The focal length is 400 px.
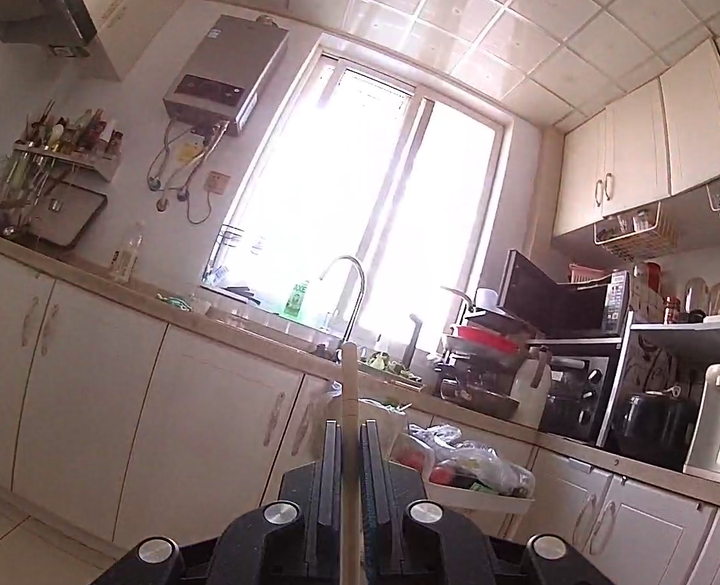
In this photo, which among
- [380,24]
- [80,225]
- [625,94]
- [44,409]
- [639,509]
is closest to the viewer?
[639,509]

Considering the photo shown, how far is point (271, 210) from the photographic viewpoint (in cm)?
167.0

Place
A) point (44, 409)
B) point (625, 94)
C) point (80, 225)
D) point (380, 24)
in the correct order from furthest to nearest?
1. point (380, 24)
2. point (625, 94)
3. point (80, 225)
4. point (44, 409)

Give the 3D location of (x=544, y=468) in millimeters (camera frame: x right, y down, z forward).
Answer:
(553, 505, 1018)

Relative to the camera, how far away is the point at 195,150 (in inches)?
59.21

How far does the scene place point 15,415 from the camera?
78.5 centimetres

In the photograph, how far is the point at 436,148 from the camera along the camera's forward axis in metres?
1.92

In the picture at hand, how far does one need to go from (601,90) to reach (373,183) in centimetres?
121.5

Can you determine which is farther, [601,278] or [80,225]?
[601,278]

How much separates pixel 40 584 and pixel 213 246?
4.338 feet

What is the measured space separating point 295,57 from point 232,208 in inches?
32.74

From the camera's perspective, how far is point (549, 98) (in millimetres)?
1703

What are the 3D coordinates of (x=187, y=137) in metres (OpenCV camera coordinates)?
(-0.713, -0.666, 1.500)

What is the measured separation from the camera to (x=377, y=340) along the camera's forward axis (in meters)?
1.67

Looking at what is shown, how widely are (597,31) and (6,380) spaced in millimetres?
2392

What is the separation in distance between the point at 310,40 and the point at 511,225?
4.398 ft

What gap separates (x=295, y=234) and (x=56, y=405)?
1142 mm

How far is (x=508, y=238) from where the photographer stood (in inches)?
70.76

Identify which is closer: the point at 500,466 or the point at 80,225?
the point at 500,466

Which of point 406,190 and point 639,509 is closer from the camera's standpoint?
point 639,509

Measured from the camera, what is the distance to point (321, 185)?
174.8 cm

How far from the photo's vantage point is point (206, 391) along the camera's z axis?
0.93m

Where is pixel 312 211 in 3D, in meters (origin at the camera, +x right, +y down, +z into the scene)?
(-0.201, -0.350, 1.716)
